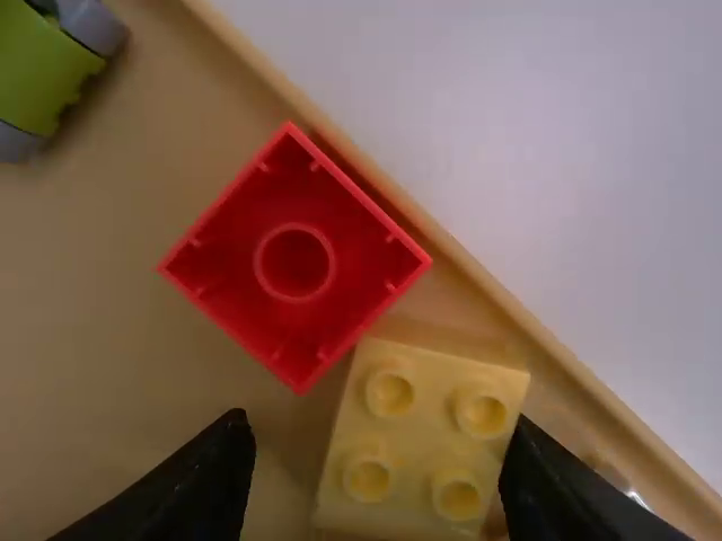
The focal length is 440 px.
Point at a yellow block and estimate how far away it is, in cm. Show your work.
Pixel: (424, 440)
Edge pixels: (336, 423), (501, 466)
Size in pixels = sqrt((501 - 336)**2 + (466 - 423)**2) = 171 px
Physical size ~ 3.0 cm
Distance from the camera = focal length * physical size / size in pixels = 440 * 3.0 / 171 = 7.7 cm
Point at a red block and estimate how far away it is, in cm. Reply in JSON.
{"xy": [295, 262], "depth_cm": 7.7}
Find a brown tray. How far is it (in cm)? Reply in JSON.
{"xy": [135, 338], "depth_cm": 9.6}
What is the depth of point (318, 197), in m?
0.08
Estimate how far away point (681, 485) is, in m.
0.10
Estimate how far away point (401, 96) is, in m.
0.09
